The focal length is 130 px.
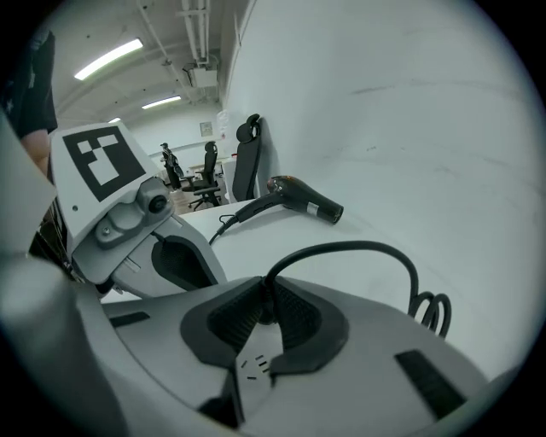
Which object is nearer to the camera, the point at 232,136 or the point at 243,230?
the point at 243,230

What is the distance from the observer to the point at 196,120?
140.29 inches

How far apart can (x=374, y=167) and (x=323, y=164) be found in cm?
17.0

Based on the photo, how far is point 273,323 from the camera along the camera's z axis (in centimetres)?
10.8

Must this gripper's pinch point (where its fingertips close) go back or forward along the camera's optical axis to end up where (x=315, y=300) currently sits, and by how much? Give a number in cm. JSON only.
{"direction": "back", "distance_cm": 4.1}

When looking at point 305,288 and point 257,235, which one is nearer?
point 305,288

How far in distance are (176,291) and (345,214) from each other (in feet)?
1.243

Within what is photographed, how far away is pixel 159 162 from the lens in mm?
3562

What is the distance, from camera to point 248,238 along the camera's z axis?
0.273m

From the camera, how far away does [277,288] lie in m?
0.096

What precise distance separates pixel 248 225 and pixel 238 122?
1222mm

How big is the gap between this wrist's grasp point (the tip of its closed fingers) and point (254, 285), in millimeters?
12

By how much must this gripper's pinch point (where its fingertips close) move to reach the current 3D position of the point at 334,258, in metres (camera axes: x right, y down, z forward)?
(0.119, 0.022, 0.100)

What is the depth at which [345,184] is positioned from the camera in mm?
322

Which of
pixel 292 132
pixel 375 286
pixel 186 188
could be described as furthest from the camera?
pixel 186 188

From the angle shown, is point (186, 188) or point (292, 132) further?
point (186, 188)

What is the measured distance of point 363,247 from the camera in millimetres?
89

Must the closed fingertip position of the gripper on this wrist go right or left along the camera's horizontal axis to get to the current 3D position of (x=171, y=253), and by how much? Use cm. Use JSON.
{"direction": "left", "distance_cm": 8.9}

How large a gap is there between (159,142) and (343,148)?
5591 millimetres

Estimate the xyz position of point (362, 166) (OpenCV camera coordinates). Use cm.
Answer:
(21.6, -11.5, 25.8)

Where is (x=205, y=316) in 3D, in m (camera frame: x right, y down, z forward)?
(-0.031, 0.047, 0.047)

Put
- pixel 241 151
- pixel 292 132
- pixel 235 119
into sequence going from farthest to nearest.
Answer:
pixel 235 119
pixel 241 151
pixel 292 132

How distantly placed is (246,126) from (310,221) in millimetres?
839

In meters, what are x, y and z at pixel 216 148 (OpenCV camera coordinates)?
(-0.916, -1.118, 1.936)

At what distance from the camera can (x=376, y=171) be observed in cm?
22.6

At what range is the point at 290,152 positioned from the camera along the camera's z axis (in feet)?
1.798

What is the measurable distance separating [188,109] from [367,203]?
18.277 ft
